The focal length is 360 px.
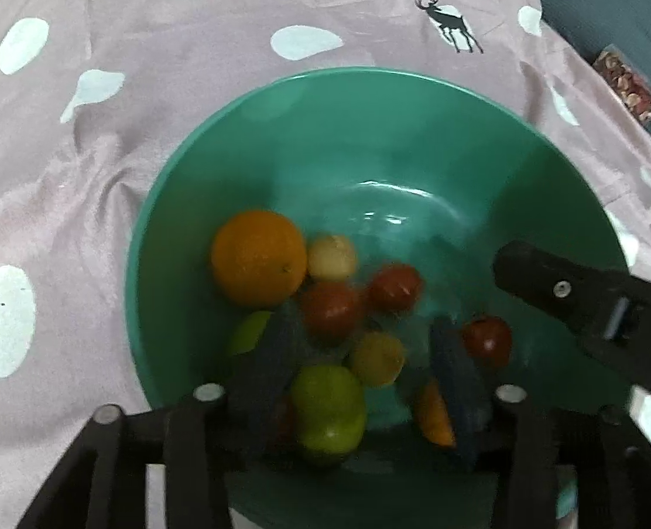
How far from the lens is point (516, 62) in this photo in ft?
1.207

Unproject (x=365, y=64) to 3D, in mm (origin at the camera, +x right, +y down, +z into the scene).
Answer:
(31, -174, 277)

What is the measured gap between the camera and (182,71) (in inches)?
9.79

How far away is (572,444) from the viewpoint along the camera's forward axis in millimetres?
60

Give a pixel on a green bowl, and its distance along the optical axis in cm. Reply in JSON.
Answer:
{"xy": [305, 127], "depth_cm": 17.2}

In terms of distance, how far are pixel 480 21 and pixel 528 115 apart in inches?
6.83

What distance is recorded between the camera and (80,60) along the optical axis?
0.792 ft

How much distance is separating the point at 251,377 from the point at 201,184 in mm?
90

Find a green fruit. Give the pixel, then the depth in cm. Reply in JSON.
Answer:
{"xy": [329, 405], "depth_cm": 13.5}

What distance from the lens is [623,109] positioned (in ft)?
1.146

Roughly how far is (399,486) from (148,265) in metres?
0.130

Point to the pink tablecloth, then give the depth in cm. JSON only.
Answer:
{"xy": [130, 27], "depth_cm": 26.0}

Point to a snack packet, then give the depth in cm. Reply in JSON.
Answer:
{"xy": [630, 92], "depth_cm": 33.0}

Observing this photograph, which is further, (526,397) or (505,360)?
(505,360)

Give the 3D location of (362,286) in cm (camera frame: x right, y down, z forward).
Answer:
(2.0, 1.2, 19.2)

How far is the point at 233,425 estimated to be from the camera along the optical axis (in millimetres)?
76

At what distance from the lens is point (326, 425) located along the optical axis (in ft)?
0.430

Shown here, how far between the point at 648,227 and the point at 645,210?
26 mm

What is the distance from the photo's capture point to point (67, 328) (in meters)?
0.160

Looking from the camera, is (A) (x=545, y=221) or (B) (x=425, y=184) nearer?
(A) (x=545, y=221)

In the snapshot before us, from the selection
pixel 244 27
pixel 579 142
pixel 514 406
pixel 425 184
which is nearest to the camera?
pixel 514 406
